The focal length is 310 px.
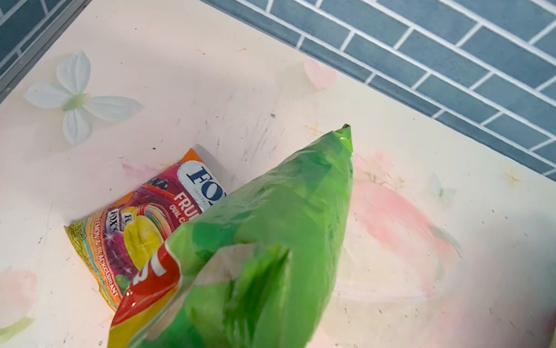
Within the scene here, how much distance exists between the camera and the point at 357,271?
358mm

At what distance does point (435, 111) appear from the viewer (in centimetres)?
51.3

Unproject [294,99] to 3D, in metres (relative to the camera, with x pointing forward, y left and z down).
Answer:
(0.428, -0.020, -0.093)

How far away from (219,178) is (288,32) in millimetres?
253

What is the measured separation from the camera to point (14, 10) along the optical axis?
0.34 metres

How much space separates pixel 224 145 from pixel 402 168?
0.818 ft

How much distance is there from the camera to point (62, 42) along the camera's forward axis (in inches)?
13.85

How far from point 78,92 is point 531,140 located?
2.098ft

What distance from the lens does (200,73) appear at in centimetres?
39.9

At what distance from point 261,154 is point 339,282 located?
163 millimetres

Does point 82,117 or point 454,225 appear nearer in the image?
point 82,117

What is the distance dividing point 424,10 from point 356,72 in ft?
0.38

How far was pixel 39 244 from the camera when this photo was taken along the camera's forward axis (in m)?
0.27

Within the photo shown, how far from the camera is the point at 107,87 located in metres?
0.35

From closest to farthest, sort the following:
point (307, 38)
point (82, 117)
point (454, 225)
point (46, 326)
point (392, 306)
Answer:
point (46, 326) < point (82, 117) < point (392, 306) < point (454, 225) < point (307, 38)

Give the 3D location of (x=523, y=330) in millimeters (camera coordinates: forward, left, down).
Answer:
(405, -301, 181)

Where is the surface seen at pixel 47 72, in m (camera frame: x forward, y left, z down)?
(0.332, 0.264, -0.108)

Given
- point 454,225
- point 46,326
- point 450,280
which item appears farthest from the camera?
point 454,225

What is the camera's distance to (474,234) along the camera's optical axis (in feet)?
1.45

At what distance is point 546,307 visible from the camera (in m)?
0.43

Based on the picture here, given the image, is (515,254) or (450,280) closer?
(450,280)

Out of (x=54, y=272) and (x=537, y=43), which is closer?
(x=54, y=272)

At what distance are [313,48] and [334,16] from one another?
0.06 meters
